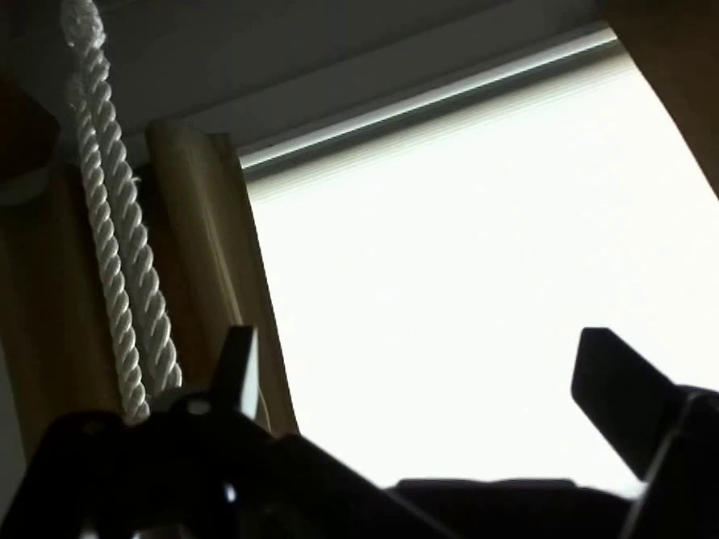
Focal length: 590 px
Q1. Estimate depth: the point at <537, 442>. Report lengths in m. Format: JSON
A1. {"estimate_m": 1.2}

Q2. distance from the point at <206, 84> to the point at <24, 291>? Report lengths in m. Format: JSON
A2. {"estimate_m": 0.7}

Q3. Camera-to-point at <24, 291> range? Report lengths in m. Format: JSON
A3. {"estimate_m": 1.2}

